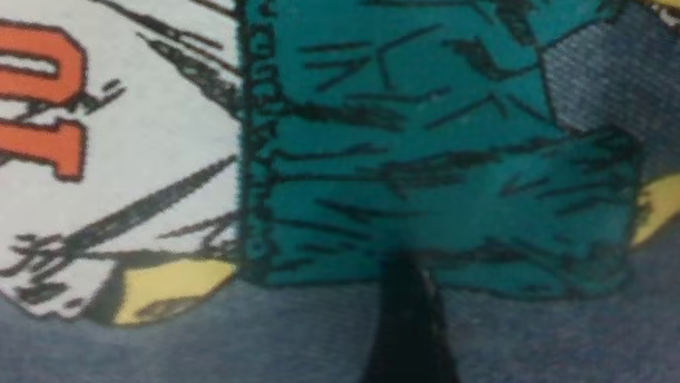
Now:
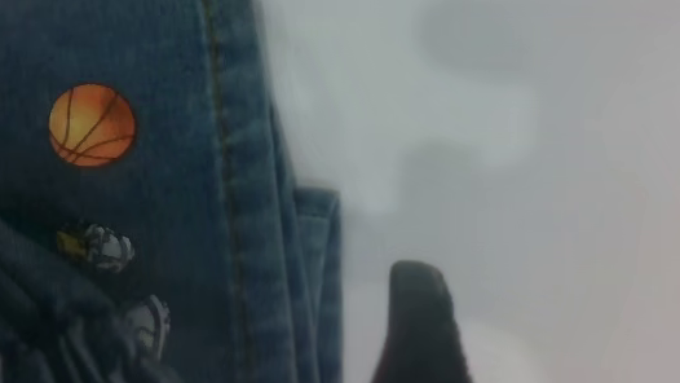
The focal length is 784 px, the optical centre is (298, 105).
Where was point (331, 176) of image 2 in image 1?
out of view
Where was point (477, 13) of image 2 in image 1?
out of view
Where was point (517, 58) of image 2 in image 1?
out of view
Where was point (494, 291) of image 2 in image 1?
out of view
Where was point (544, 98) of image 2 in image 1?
out of view
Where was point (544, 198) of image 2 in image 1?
out of view
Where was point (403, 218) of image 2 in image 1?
out of view
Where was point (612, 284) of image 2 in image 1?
out of view
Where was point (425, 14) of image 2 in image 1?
out of view
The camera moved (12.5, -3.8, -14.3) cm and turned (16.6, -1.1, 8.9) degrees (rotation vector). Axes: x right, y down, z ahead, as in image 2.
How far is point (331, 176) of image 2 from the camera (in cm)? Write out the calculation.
In image 1: out of view, so can't triangulate
Estimated depth ≈ 29.1 cm
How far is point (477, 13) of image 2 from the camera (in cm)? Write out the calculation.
In image 1: out of view, so can't triangulate
Estimated depth ≈ 29.2 cm
